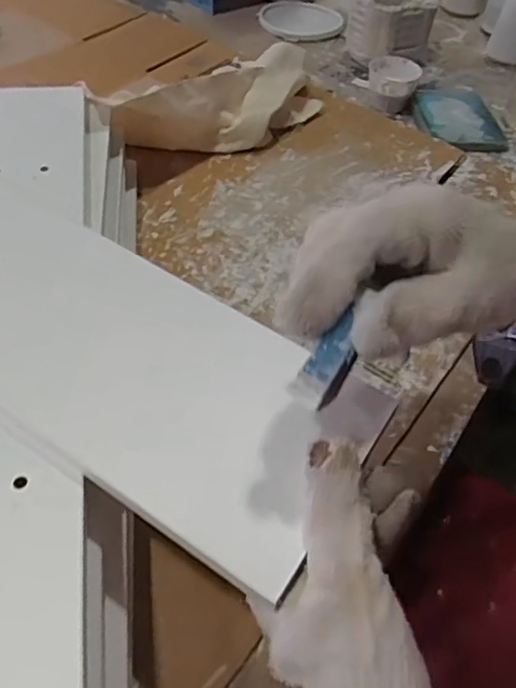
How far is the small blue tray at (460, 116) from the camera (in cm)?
75.0
